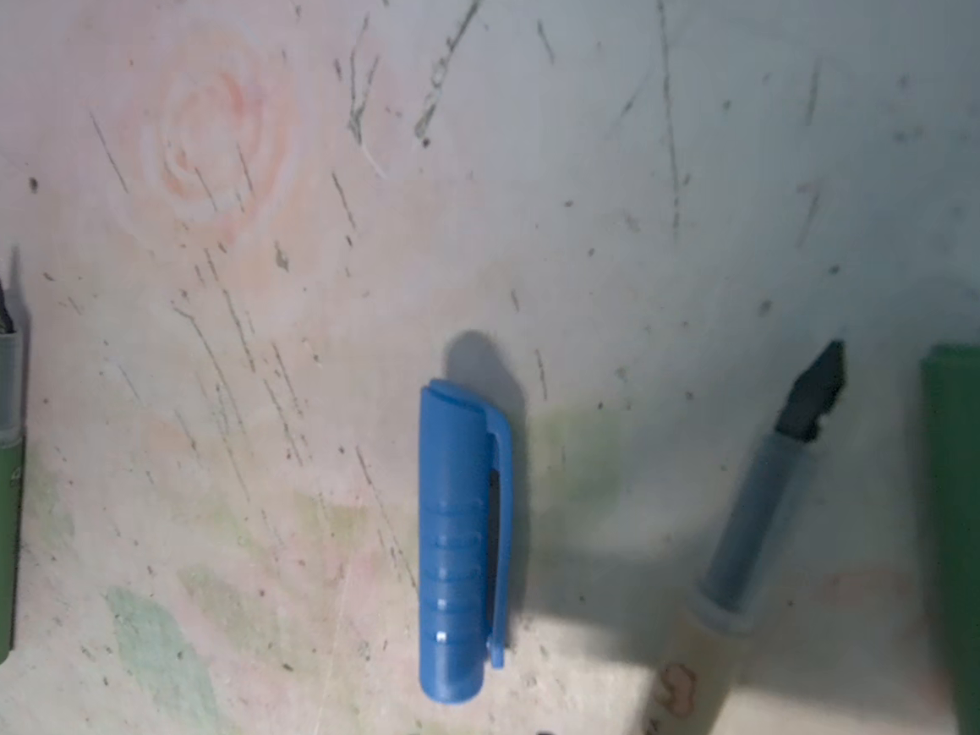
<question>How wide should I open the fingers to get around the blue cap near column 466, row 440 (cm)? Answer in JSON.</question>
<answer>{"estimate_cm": 1.7}</answer>
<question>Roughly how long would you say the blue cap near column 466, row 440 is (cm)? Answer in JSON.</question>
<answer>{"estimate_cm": 5.8}</answer>
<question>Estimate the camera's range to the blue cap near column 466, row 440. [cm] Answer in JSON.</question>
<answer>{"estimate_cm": 10.3}</answer>
